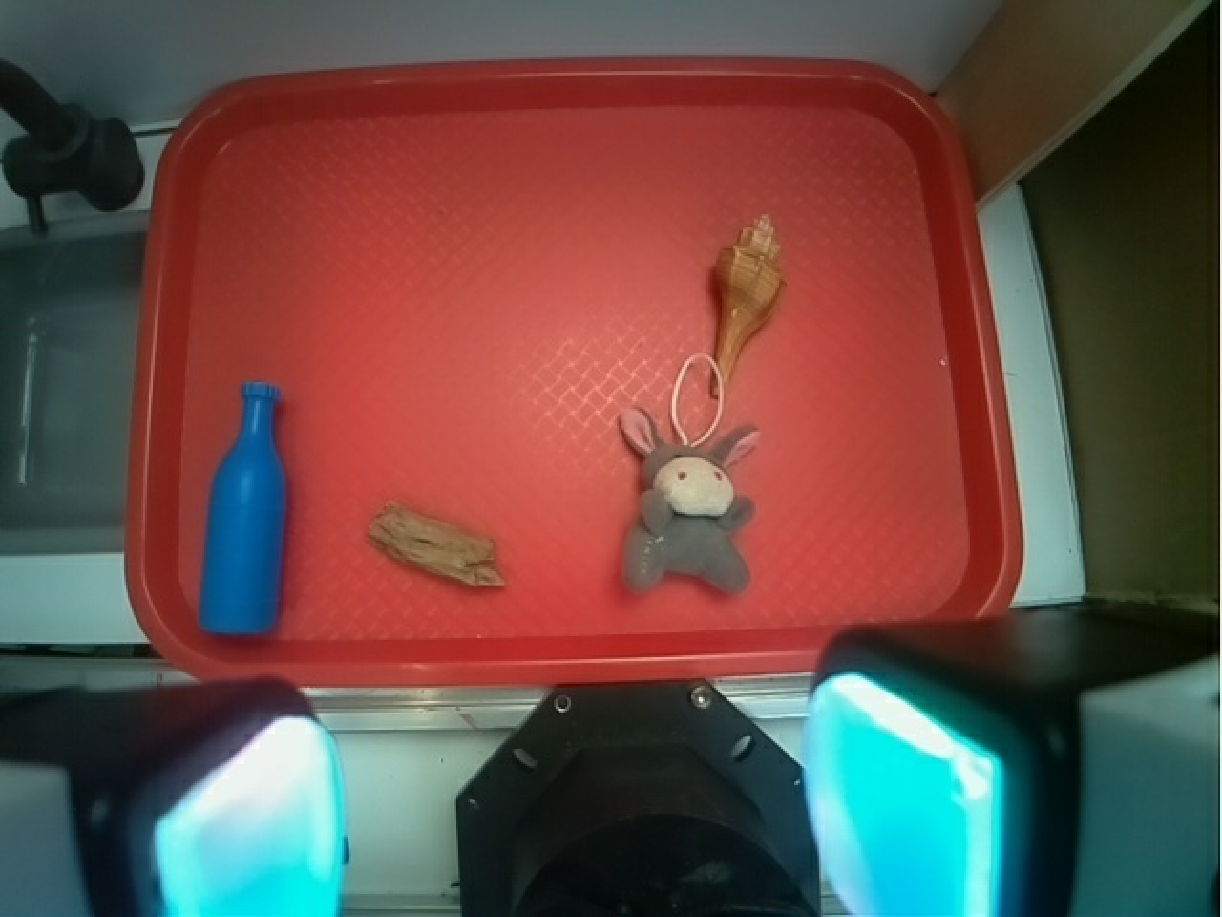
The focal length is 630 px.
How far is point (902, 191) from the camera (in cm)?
32.8
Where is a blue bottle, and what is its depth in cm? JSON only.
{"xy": [249, 514], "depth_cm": 27.4}
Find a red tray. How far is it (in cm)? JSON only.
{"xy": [573, 230], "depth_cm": 32.0}
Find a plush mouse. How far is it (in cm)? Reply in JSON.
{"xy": [688, 518], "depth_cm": 28.2}
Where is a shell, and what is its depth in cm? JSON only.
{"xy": [749, 285], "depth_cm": 30.4}
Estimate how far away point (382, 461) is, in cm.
30.7
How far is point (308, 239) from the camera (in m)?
0.317
